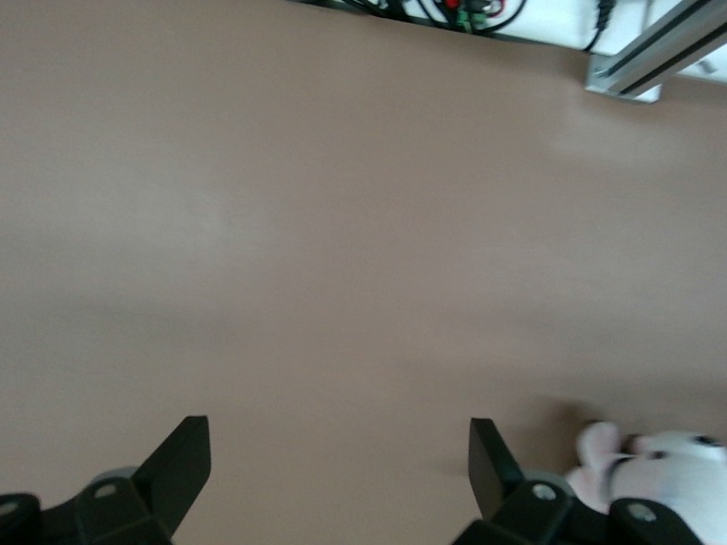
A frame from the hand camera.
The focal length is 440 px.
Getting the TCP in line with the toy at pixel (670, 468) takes 26 centimetres right and 11 centimetres down.
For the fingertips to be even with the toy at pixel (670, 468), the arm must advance 19 centimetres.
